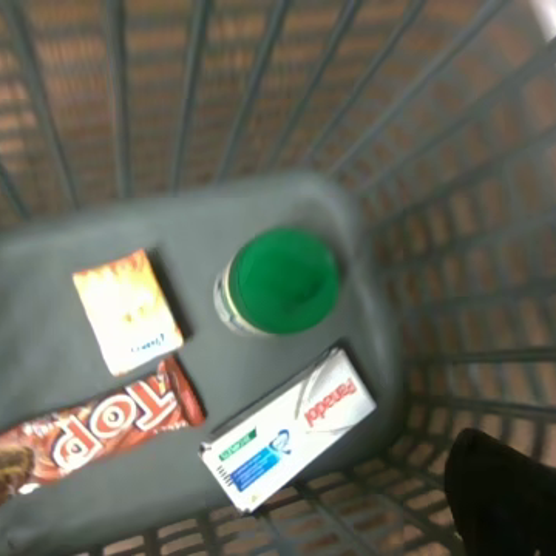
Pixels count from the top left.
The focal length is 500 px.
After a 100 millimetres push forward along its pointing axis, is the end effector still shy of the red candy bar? Yes
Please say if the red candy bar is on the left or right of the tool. Left
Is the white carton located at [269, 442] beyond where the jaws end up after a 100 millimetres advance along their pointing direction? Yes
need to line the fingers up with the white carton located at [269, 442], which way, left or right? Right
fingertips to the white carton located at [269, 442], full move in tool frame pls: 41 millimetres right, then 174 millimetres down, then 183 millimetres forward
